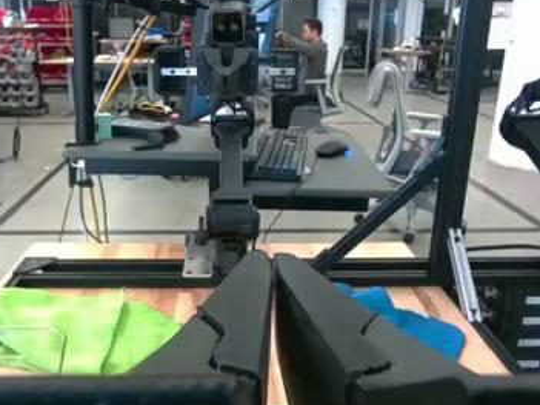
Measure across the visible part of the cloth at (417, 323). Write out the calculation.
Real span ≈ 18.8 cm
Endpoints: (341, 283), (462, 347)
Apparent span = √((462 - 341)² + (347 - 283)²) = 137 px
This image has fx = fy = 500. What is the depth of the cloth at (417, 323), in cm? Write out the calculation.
Distance from the camera = focal length · real span / apparent span = 500 · 18.8 / 137 = 68.6 cm
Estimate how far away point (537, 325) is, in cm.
77.4
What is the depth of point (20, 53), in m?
4.41
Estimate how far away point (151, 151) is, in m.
1.07
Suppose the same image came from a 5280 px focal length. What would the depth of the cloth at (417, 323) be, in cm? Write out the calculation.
Distance from the camera = focal length · real span / apparent span = 5280 · 18.8 / 137 = 724.6 cm
